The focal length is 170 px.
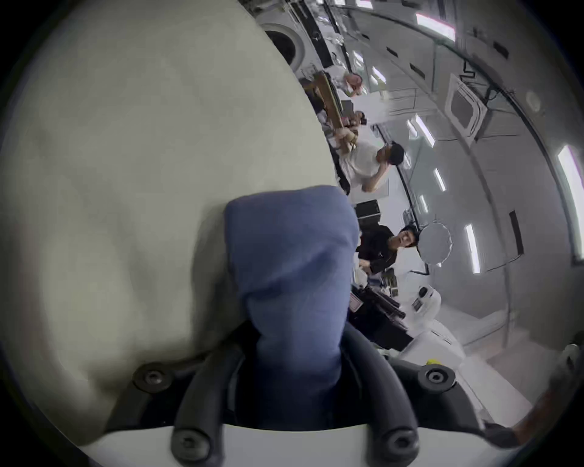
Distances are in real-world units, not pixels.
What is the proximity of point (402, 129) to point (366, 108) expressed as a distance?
6.302 ft

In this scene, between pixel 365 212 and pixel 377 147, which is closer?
pixel 377 147

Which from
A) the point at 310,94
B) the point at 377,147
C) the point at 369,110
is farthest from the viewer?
the point at 369,110

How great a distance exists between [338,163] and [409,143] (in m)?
6.193

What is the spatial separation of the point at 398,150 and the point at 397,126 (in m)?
6.516

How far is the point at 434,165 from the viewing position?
4.344 m

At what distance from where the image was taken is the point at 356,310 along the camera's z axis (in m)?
0.187

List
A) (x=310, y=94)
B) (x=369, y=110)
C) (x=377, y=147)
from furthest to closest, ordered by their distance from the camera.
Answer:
(x=369, y=110), (x=310, y=94), (x=377, y=147)

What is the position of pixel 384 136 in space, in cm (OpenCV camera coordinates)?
(390.5, -413.7, 593.6)

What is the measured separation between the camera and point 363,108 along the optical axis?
4868mm

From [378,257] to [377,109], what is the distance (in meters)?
6.262

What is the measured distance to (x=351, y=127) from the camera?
1964mm

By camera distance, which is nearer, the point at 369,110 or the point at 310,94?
the point at 310,94

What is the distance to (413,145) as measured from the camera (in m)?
5.012

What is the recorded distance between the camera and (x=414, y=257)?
466.6 centimetres

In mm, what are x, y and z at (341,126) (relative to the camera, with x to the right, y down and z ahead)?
(456, -992, 1361)

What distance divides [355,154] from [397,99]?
5907 millimetres

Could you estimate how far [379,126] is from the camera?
584.5cm

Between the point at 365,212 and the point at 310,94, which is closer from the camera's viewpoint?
the point at 310,94

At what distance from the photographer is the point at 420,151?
479.5cm

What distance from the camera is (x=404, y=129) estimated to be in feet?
17.272

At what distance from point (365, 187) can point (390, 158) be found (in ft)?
1.259

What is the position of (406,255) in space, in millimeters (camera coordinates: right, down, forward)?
(3632, 686, 4738)
